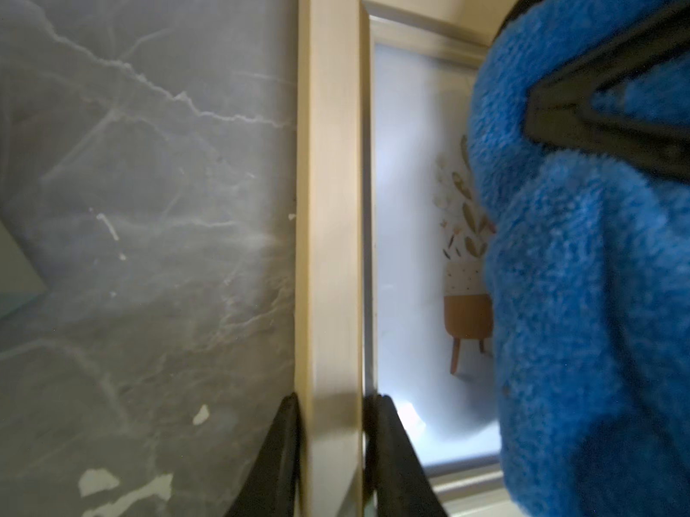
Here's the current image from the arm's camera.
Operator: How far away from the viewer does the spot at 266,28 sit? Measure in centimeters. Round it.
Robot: 9 centimeters.
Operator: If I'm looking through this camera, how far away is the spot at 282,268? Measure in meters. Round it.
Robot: The depth is 0.09 meters.
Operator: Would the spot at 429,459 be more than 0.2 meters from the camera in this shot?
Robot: No.
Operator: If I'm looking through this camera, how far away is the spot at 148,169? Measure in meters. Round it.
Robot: The camera is 0.08 meters from the spot at 148,169.
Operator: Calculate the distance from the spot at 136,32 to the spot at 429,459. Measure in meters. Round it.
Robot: Estimated: 0.17 meters.
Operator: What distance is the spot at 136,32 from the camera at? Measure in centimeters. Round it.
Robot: Estimated at 8 centimeters.
